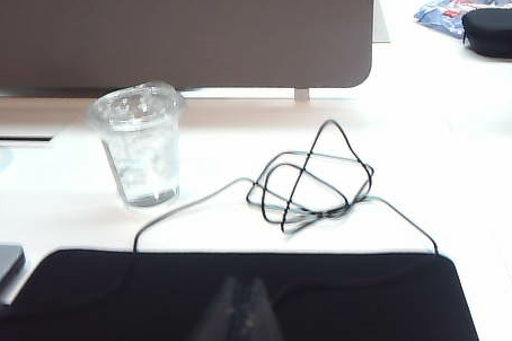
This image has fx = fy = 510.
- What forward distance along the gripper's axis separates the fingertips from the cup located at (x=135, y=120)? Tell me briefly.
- Still 0.337 metres.
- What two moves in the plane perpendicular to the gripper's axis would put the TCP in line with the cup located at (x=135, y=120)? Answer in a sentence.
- Move the gripper 0.147 metres to the left and 0.185 metres down.
